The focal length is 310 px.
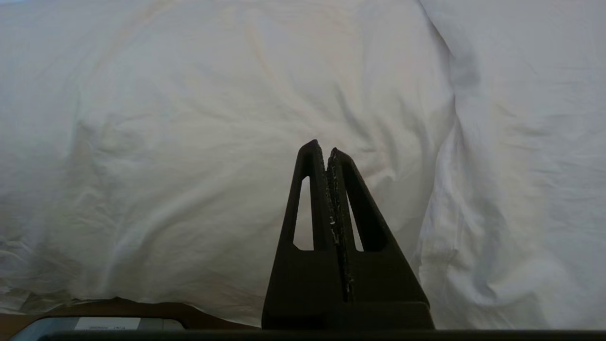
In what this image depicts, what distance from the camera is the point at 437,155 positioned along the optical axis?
297mm

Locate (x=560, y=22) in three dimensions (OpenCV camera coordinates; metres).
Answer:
(0.263, -0.152, 0.310)

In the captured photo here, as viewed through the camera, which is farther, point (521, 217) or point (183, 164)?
point (183, 164)

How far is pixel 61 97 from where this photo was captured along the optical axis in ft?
1.16

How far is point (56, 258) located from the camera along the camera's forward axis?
39.2 centimetres

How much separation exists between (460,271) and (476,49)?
0.22 m

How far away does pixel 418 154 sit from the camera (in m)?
0.31

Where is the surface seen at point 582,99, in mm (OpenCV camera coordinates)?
(252, -64, 274)

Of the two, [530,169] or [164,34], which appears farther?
[164,34]

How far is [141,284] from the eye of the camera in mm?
409

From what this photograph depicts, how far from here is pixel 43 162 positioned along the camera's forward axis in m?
0.34

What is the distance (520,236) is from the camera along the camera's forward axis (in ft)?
0.89

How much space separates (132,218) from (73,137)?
11.1cm

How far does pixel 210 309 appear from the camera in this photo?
1.480ft

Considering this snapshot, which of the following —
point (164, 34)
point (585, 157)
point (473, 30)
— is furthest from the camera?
point (164, 34)

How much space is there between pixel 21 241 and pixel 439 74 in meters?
0.54

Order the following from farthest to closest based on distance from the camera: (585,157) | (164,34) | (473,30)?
1. (164,34)
2. (473,30)
3. (585,157)

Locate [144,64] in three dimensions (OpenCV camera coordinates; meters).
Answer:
(-0.194, -0.130, 0.370)

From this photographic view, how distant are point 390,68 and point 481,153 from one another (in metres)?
0.13

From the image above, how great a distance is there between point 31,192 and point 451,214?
0.46 metres

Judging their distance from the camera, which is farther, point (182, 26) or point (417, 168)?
point (182, 26)

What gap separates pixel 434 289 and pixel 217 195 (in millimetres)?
247

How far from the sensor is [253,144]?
321 millimetres
